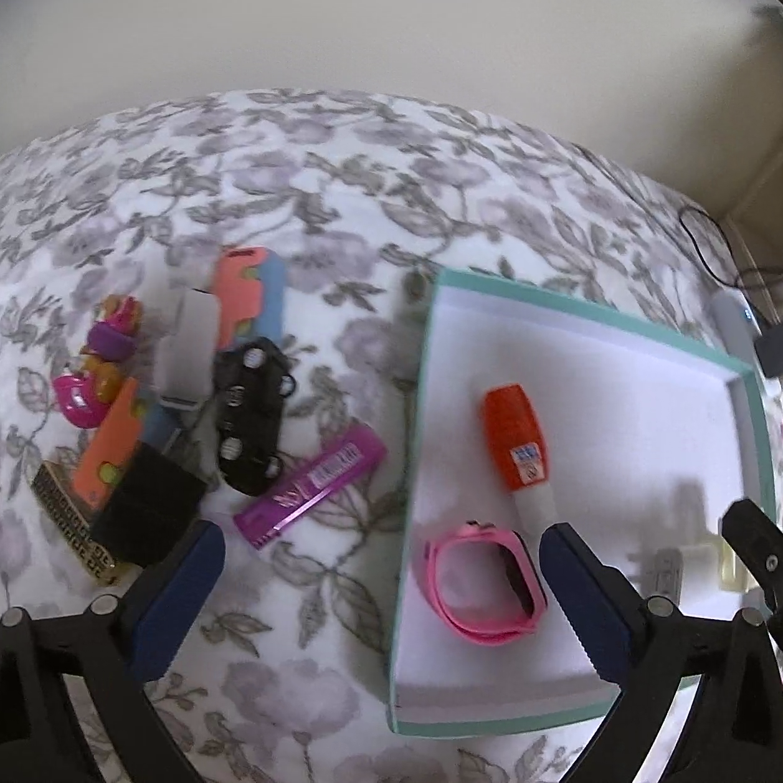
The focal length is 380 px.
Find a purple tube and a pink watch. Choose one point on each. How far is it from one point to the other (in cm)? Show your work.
Purple tube: at (312, 488), depth ≈ 17.1 cm
Pink watch: at (488, 586), depth ≈ 16.8 cm
Gap in the image plane ≈ 9.8 cm
Depth gap = 17.1 − 16.8 = 0.3 cm
Distance = √(gap in the image plane² + depth gap²) = √(9.8² + 0.3²) = 9.8 cm
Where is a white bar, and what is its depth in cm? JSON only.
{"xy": [188, 350], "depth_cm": 15.4}
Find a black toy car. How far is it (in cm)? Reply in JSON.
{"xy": [251, 415], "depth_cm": 16.3}
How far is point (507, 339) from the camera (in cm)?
21.7
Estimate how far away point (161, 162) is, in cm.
26.6
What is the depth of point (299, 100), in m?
0.31
